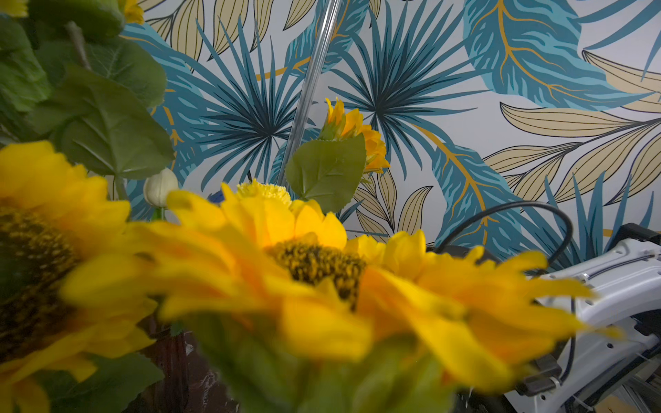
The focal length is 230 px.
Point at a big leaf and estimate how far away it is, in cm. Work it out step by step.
Pixel: (324, 168)
Edge pixels: (287, 180), (363, 171)
Apparent span = sqrt((363 - 287)^2 + (180 - 171)^2) = 77 px
Actual span ≈ 7.5 cm
Depth = focal length * actual span / apparent span = 230 * 7.5 / 77 = 22.4 cm
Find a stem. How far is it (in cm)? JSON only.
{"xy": [74, 30], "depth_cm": 14.9}
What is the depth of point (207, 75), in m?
0.532
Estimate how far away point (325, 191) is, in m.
0.229
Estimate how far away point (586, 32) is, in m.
0.471
